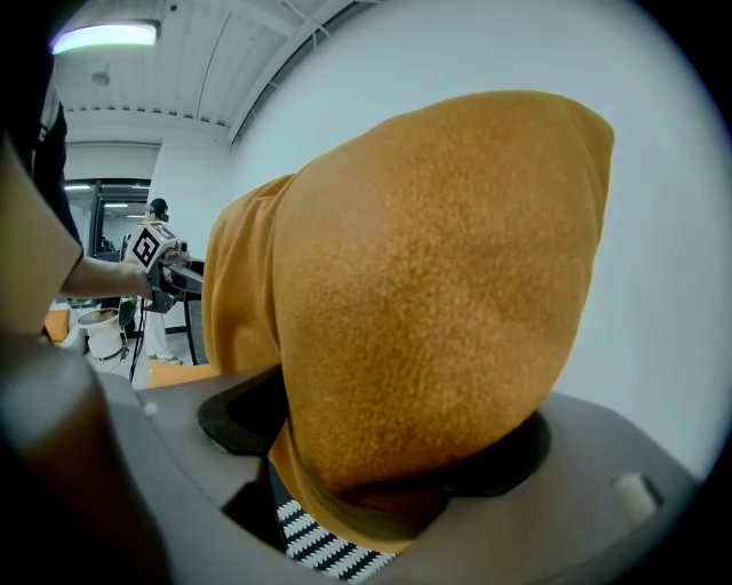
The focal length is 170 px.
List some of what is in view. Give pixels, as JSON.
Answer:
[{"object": "orange cloth", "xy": [434, 343]}]

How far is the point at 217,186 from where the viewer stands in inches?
57.71
